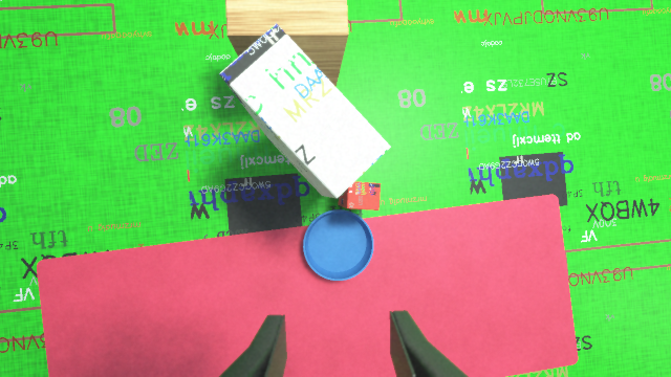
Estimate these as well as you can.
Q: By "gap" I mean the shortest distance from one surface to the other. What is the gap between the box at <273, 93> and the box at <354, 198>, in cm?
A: approx. 0.4 centimetres
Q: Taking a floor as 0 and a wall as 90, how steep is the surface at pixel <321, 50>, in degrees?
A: approx. 90 deg
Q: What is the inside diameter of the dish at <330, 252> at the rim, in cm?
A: approx. 7.5 centimetres
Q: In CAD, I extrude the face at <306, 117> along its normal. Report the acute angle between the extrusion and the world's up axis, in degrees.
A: approx. 0 deg
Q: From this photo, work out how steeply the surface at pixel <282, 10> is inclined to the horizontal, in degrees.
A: approx. 0 deg
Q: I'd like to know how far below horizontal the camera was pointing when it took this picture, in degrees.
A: approx. 85 deg
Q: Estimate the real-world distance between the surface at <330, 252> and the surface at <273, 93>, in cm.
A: approx. 24.5 centimetres
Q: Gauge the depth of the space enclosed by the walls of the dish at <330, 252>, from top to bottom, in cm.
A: approx. 1.7 centimetres
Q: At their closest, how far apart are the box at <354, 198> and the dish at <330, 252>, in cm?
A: approx. 0.4 centimetres
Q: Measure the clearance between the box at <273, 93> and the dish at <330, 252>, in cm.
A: approx. 1.8 centimetres
